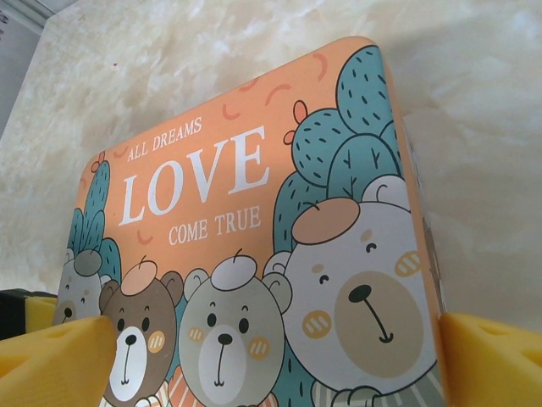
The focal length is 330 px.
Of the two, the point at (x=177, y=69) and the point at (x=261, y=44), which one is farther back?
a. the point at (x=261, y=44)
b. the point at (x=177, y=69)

b.

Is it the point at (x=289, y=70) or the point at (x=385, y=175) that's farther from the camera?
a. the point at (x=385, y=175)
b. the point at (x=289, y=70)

b.

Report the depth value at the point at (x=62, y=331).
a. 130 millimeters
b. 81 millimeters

b.

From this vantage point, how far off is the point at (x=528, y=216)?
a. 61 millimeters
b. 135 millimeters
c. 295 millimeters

b.

